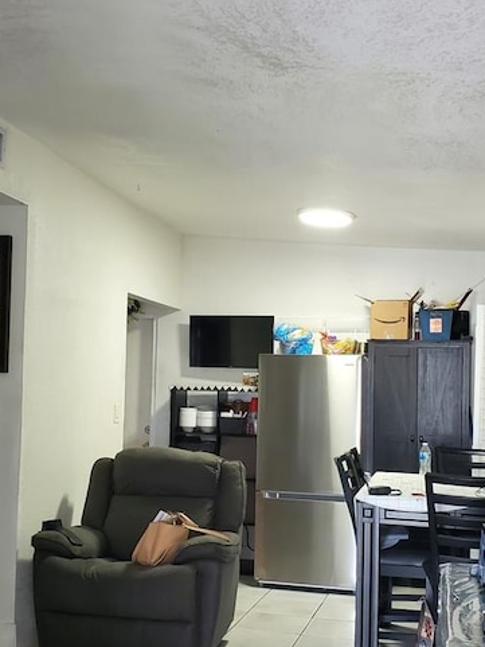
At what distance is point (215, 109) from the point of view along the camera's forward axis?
363 centimetres

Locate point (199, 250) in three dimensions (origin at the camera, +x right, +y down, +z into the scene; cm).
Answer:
(-36, -60, 699)

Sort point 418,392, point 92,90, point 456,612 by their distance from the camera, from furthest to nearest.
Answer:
point 418,392 → point 92,90 → point 456,612

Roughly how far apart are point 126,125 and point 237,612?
3.04 metres

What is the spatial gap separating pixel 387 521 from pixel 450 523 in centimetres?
41

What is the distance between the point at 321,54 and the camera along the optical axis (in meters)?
2.99

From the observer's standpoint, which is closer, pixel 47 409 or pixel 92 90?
pixel 92 90

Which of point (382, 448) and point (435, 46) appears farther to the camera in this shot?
point (382, 448)

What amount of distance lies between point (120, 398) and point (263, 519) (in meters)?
1.43

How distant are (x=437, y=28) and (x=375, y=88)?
0.55 meters

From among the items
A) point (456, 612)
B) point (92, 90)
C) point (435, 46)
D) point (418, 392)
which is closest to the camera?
point (456, 612)

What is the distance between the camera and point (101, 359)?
17.0 ft

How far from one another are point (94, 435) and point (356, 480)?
1673mm

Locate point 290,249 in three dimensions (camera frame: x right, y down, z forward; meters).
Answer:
(0.40, -0.60, 6.89)

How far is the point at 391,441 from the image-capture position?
20.4 ft

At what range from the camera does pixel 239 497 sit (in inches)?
183

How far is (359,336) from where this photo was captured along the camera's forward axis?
6642 mm

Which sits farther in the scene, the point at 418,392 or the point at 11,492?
the point at 418,392

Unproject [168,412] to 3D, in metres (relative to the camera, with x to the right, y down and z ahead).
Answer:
(-0.62, 0.74, 6.85)

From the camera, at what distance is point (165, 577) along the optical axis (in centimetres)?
389

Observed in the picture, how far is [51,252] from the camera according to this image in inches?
177

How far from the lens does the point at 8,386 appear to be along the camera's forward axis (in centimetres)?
420

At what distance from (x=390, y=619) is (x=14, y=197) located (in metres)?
3.03
